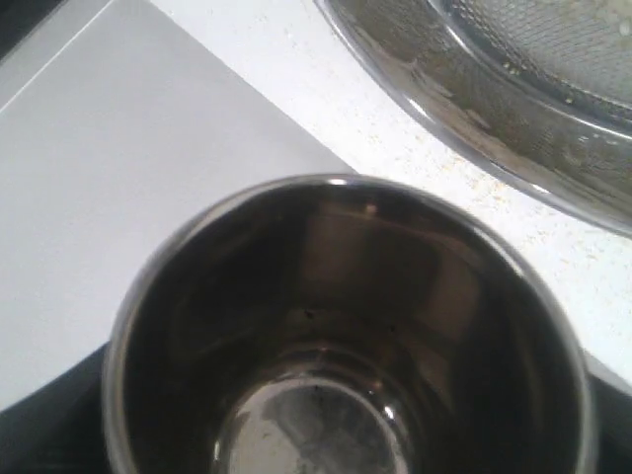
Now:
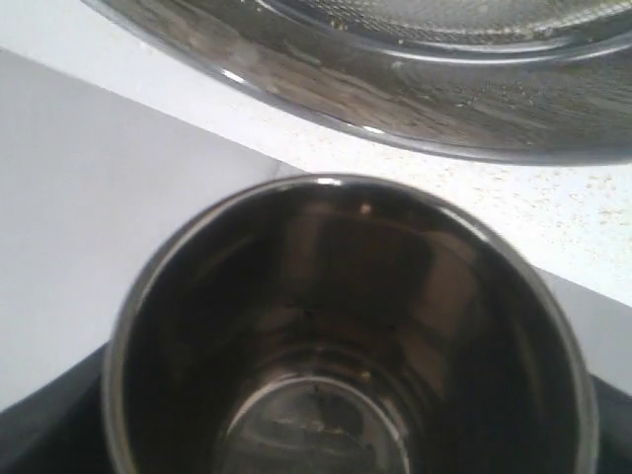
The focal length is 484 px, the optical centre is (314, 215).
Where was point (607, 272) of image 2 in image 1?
out of view
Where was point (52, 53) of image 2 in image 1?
[181, 22]
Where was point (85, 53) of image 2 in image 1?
[213, 30]
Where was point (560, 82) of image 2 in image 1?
out of view
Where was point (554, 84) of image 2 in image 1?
out of view
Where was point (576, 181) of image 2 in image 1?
out of view
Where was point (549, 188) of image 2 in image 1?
out of view
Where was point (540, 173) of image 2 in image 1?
out of view
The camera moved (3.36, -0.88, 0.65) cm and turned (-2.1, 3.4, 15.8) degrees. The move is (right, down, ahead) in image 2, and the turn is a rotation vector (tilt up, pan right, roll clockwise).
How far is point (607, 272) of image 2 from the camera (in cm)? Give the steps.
In image 1: out of view, so can't triangulate
Depth ~ 42.6 cm
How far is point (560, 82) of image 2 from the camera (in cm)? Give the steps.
In image 1: out of view, so can't triangulate
Depth ~ 16.5 cm
